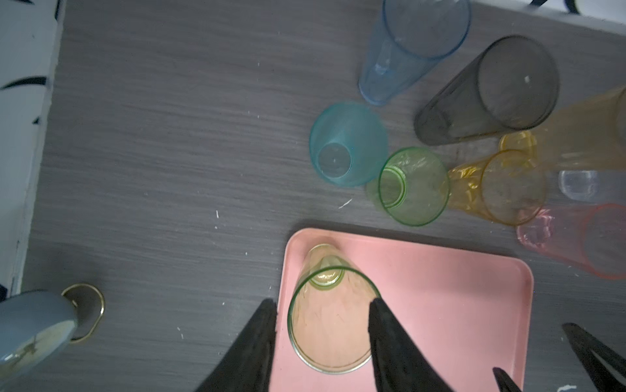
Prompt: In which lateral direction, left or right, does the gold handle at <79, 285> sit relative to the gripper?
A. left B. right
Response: A. left

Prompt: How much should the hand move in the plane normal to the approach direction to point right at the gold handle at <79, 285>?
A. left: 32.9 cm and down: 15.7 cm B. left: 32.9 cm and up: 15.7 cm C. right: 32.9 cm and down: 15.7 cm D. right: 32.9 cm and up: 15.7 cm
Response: A. left: 32.9 cm and down: 15.7 cm

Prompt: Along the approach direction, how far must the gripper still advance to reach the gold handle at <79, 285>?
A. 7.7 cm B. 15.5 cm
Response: B. 15.5 cm

